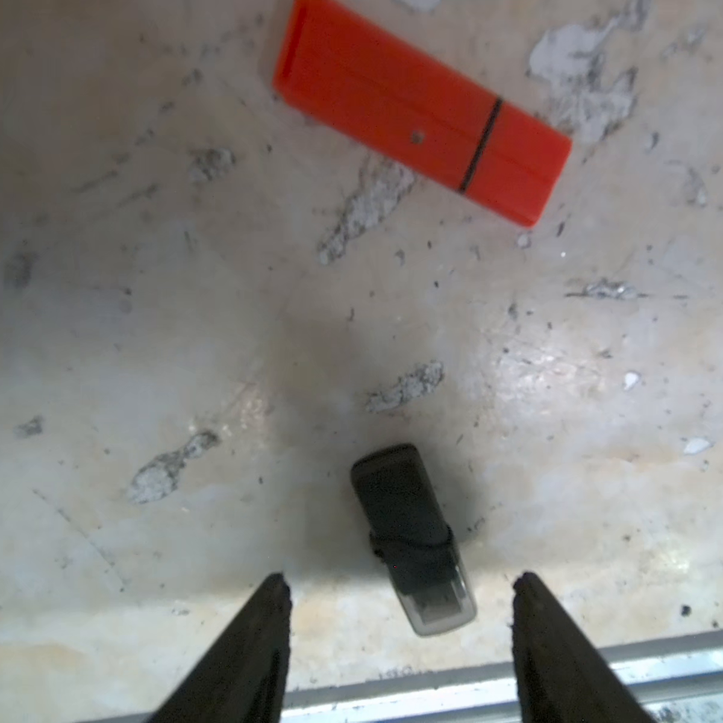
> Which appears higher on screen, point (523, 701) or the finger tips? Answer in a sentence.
The finger tips are higher in the image.
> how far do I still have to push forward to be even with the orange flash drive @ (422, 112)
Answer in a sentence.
Counting only the direction the gripper points, the orange flash drive @ (422, 112) is ahead of the jaw tips by 2 cm.
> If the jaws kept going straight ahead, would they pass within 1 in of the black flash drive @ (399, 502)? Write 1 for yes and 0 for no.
1
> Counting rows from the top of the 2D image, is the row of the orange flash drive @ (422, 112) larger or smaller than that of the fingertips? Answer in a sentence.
The row number is smaller for the orange flash drive @ (422, 112).
